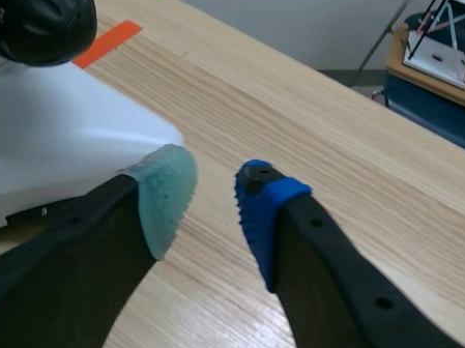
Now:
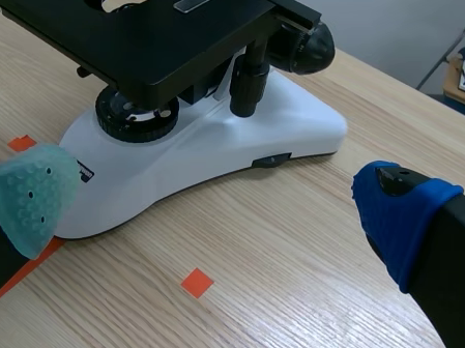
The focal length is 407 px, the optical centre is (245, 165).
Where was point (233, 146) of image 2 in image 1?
out of view
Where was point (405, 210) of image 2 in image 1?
on the gripper
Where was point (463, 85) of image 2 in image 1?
[408, 60]
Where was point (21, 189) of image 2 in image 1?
on the gripper
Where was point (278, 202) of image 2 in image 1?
hidden
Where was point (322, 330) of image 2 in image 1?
out of view
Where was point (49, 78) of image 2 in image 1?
out of view
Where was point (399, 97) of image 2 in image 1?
[294, 86]
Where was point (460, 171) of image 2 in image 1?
[373, 196]
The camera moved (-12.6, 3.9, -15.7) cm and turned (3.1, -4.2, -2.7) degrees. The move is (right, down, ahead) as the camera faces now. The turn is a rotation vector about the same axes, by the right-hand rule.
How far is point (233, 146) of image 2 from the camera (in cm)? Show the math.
Same point in image 1: out of view, so can't triangulate
Estimated depth ≈ 35.8 cm
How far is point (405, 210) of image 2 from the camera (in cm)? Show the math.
Same point in image 1: it moves with the camera, so can't triangulate
Estimated depth ≈ 10.0 cm
